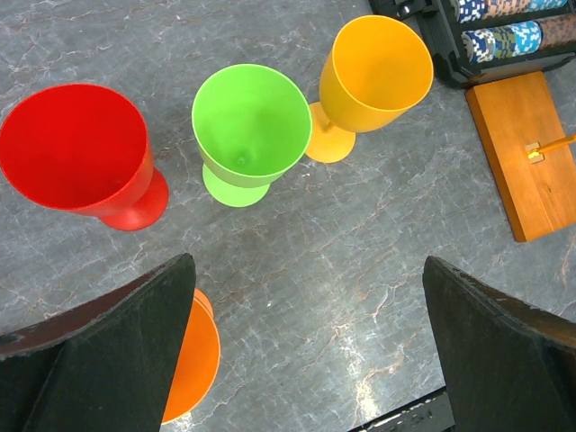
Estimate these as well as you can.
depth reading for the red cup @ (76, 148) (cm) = 31
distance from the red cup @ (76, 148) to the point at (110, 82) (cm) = 14
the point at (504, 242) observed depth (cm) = 49
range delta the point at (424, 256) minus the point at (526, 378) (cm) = 39
